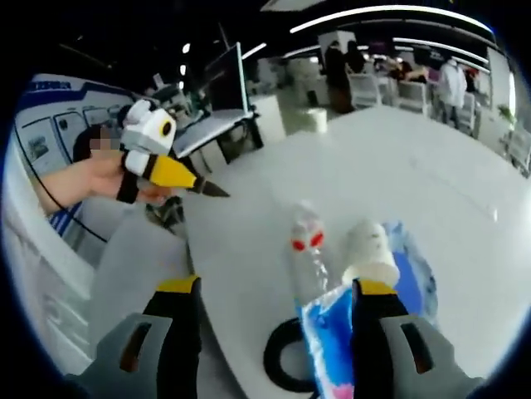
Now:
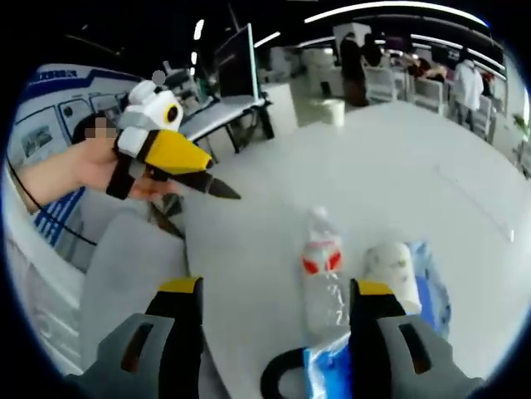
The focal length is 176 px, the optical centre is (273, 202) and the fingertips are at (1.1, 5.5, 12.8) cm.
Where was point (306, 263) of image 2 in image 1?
[294, 248]
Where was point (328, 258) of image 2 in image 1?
[313, 242]
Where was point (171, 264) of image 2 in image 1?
[174, 255]
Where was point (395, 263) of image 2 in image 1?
[369, 236]
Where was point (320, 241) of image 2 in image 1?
[306, 229]
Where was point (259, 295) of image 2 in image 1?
[255, 277]
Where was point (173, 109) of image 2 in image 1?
[167, 124]
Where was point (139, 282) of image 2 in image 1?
[145, 272]
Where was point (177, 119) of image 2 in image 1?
[170, 133]
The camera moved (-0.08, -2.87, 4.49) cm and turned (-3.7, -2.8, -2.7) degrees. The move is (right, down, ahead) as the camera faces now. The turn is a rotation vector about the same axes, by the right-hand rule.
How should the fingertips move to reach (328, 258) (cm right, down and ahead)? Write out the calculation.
In image 1: (313, 242)
Lens distortion: too large to triangulate
Estimated depth ≈ 18.2 cm
Right of the camera ≈ 6.1 cm
Down from the camera ≈ 6.1 cm
Offset = (right, down, depth) - fingertips = (6.1, 6.1, 18.2) - (1.1, 5.5, 12.8) = (5.0, 0.6, 5.4) cm
Between the fingers? no
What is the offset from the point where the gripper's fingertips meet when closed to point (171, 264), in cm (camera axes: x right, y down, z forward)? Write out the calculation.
In image 1: (174, 255)
Lens distortion: too large to triangulate
Estimated depth ≈ 27.9 cm
Right of the camera ≈ -19.4 cm
Down from the camera ≈ 11.7 cm
Offset = (right, down, depth) - fingertips = (-19.4, 11.7, 27.9) - (1.1, 5.5, 12.8) = (-20.5, 6.2, 15.1) cm
Between the fingers? no
